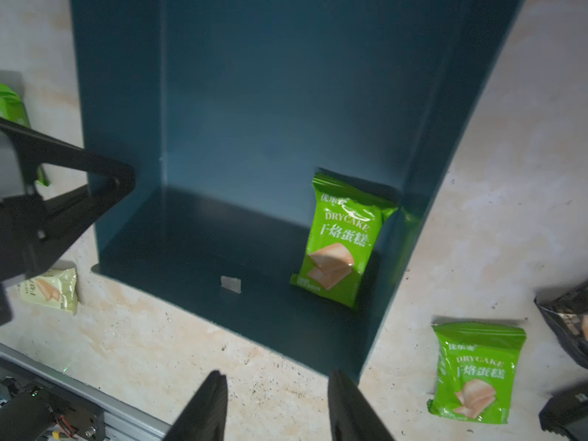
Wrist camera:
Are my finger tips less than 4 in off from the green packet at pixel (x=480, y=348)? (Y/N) N
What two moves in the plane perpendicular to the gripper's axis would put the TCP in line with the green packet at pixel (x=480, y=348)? 5.2 in right; 2.2 in down
